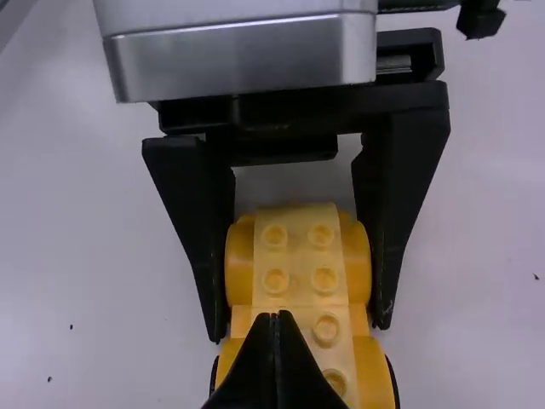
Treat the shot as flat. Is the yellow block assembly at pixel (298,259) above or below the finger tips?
above

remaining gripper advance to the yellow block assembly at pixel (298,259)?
26 mm

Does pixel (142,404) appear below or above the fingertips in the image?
below

